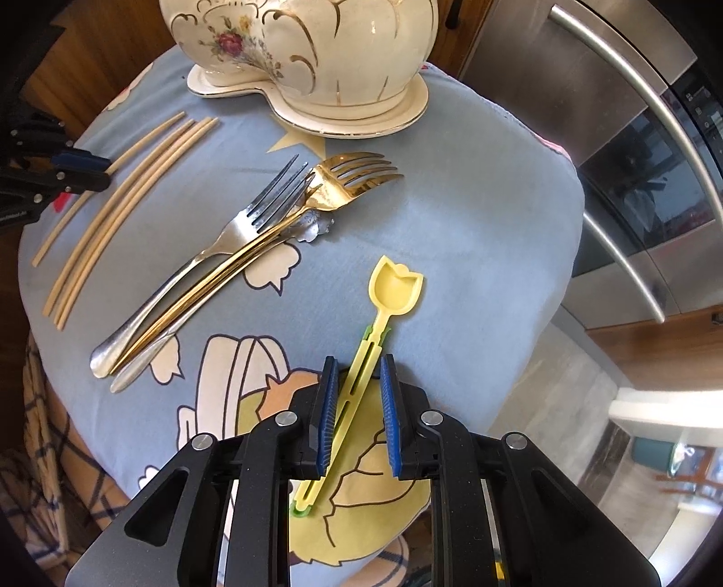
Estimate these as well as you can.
Prompt: Depth of the point at x=225, y=147 from the viewer?
[A] 14.3 centimetres
[B] 29.4 centimetres
Response: [A] 14.3 centimetres

Prompt: Depth of the point at x=207, y=275 from the viewer?
[A] 4.1 centimetres
[B] 6.0 centimetres
[C] 12.7 centimetres
[D] 8.7 centimetres
Response: [C] 12.7 centimetres

Prompt: Depth of the point at x=230, y=291 from the viewer?
[A] 20.9 centimetres
[B] 12.9 centimetres
[C] 33.8 centimetres
Response: [B] 12.9 centimetres

